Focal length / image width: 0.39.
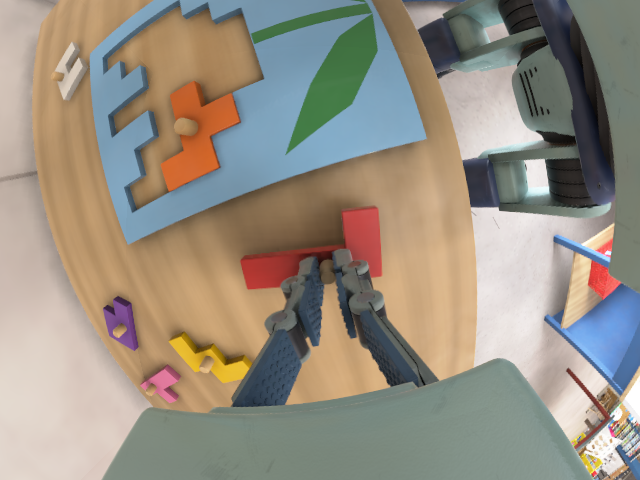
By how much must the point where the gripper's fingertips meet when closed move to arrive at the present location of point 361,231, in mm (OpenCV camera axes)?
(25, -33, 11)

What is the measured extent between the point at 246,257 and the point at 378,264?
10.5 cm

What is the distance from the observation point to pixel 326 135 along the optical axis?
0.173 metres

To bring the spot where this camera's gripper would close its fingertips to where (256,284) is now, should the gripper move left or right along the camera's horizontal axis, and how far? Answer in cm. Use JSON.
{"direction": "left", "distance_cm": 5.8}

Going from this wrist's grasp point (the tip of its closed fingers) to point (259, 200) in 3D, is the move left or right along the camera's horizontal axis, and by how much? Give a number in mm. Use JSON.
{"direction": "left", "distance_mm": 58}

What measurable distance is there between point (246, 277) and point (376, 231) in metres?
0.109

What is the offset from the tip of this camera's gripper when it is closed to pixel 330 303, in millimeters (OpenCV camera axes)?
(4, 34, 66)

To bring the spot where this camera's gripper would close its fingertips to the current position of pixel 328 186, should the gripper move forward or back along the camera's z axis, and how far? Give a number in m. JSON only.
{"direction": "forward", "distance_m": 0.034}

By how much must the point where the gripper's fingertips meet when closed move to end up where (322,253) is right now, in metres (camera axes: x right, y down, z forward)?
(-0.004, -0.017, 0.017)

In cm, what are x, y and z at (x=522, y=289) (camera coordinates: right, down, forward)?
(122.2, 29.9, 111.8)

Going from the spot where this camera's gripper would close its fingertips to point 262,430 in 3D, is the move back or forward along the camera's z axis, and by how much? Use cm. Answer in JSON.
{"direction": "back", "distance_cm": 13.1}

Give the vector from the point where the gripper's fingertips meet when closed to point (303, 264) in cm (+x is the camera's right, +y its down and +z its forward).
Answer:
(-1.8, -1.0, 0.6)

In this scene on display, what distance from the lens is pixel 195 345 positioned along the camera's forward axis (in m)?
0.258

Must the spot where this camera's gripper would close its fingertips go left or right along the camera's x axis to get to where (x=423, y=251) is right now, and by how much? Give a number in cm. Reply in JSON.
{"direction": "right", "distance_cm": 9.0}

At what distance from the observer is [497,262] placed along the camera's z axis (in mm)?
1074

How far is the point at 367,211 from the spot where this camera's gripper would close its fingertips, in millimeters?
56

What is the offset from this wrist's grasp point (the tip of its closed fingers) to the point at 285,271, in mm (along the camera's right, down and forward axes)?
(-33, -2, 22)

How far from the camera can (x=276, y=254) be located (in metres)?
0.191

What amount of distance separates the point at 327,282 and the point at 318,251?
0.026 meters

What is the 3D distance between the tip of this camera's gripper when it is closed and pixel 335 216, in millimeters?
63
